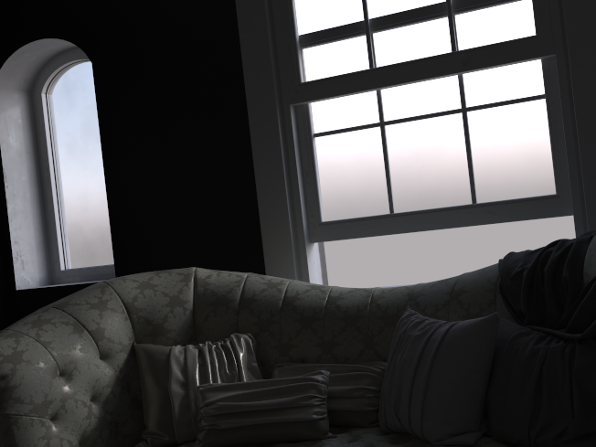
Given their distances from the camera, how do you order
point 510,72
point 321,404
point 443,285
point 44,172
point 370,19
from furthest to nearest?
point 44,172
point 370,19
point 510,72
point 443,285
point 321,404

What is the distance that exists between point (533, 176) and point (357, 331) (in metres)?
1.10

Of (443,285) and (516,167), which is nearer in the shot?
(443,285)

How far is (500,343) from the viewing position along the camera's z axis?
284 cm

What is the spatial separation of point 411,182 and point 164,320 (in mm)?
1346

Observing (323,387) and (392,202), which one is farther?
(392,202)

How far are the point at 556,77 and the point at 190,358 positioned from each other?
2.02 meters

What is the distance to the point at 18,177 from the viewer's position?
215 inches

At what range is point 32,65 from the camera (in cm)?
549

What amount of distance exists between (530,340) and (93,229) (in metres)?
3.49

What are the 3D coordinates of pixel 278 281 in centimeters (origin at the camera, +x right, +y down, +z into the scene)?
(-9, 27, 377)

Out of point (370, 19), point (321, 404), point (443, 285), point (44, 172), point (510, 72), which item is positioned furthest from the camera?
point (44, 172)

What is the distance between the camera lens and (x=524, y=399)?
263 cm

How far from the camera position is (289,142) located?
4198 mm

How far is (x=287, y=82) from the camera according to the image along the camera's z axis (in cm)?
419

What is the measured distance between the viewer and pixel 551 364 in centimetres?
263

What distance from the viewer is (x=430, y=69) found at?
380 centimetres

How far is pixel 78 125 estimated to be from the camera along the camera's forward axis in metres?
5.49

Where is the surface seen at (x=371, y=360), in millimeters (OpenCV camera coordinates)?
(305, 568, 3340)

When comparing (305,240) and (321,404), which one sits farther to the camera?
(305,240)

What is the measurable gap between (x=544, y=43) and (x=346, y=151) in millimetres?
1117

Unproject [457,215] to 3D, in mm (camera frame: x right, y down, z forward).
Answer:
(761, -39, 3821)

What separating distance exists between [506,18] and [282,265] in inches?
64.9
